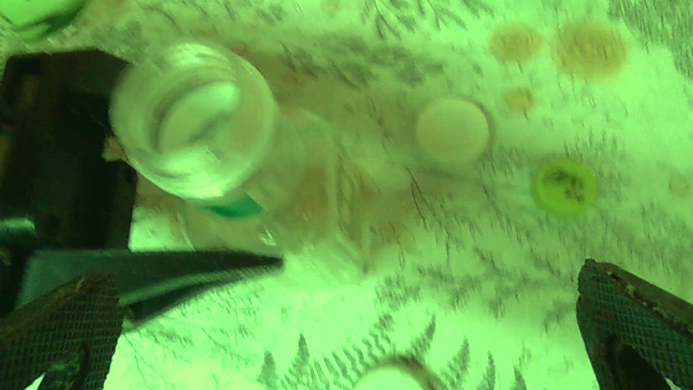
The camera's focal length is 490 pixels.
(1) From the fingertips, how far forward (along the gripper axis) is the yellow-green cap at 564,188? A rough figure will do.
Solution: Approx. 13 cm.
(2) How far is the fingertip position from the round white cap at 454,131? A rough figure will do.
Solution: roughly 18 cm
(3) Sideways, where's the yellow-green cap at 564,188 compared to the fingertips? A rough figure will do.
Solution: Roughly 11 cm to the right.
